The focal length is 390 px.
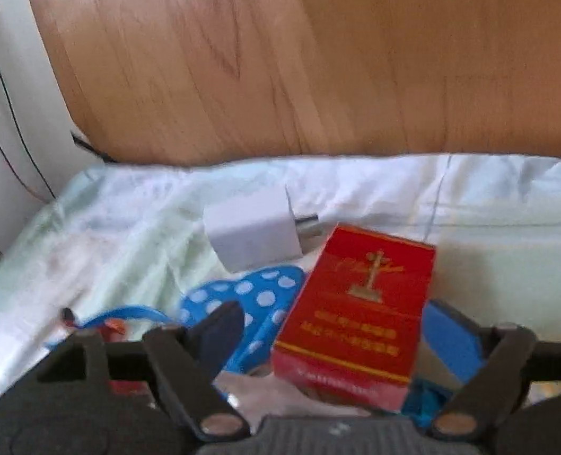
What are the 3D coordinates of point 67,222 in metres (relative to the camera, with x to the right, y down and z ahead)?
(-0.262, -0.004, 0.434)

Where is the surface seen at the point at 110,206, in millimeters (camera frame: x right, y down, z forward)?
(-194, -23, 420)

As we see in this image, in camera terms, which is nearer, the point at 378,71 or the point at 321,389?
the point at 321,389

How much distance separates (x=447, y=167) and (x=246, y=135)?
0.19 metres

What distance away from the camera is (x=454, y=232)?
0.22 m

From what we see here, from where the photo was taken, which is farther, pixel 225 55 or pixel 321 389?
pixel 225 55

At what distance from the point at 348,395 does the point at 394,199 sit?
0.503 ft

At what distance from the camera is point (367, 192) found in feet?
0.91

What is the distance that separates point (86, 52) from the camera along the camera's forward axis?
0.37 meters

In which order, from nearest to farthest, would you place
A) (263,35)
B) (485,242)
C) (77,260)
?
(485,242)
(263,35)
(77,260)

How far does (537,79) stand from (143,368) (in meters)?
0.29

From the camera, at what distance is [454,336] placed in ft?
0.35

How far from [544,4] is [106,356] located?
29.0 cm

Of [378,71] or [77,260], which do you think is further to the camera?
[77,260]

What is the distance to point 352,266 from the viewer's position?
17.8cm

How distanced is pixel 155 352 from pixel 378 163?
249 mm

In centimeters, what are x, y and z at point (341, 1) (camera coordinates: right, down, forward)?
(3.8, -15.7, 24.0)

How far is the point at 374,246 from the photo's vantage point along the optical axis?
0.609ft

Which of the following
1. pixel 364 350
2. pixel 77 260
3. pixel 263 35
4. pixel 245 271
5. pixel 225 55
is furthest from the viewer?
pixel 77 260

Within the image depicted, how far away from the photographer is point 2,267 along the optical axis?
40.9 cm

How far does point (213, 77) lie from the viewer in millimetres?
329

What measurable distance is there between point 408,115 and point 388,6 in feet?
0.29

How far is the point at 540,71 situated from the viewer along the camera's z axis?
0.22m
